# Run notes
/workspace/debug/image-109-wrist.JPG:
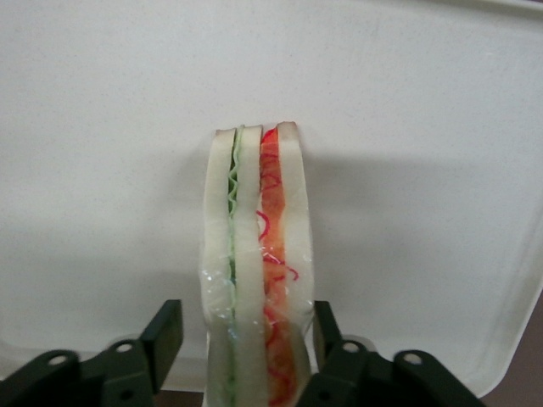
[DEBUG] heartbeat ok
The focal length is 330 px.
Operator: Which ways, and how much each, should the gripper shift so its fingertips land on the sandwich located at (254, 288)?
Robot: Right by 0.2 inches, up by 0.9 inches, back by 1.0 inches.
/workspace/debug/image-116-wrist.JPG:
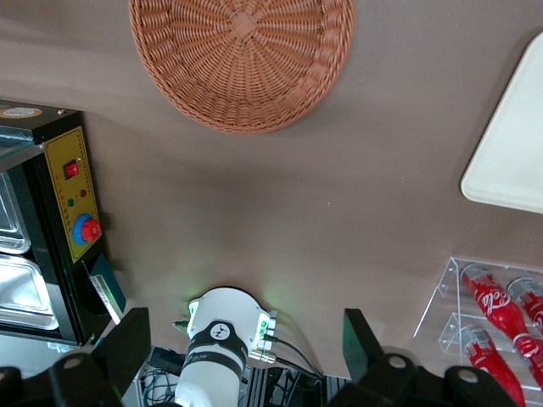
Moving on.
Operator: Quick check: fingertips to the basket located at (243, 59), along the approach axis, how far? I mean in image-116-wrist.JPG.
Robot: 14.3 inches.
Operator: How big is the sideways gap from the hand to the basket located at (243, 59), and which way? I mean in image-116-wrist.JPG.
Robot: Left by 1.2 inches.
